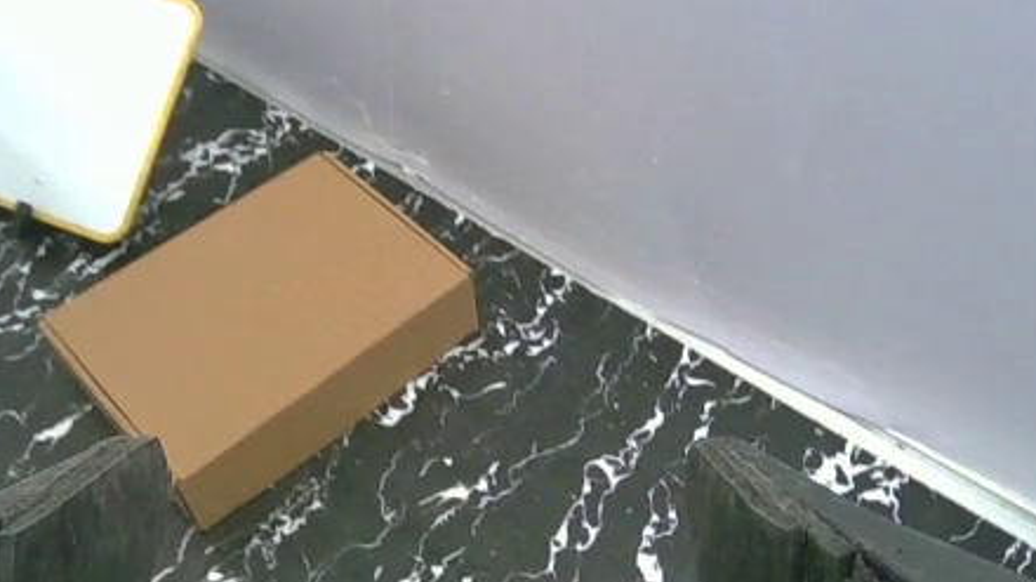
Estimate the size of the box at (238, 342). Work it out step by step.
Real size ≈ 25.6 cm
Edges: (120, 428), (408, 222)
Apparent size = √((408 − 120)² + (428 − 222)²) = 354 px
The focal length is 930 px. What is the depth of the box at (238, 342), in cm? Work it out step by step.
Distance = focal length × real size ÷ apparent size = 930 × 25.6 ÷ 354 = 67.3 cm
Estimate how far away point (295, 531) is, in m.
0.63
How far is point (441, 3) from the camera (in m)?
0.70
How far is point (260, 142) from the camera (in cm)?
86.2
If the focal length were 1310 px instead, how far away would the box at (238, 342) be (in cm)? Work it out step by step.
Distance = focal length × real size ÷ apparent size = 1310 × 25.6 ÷ 354 = 94.7 cm
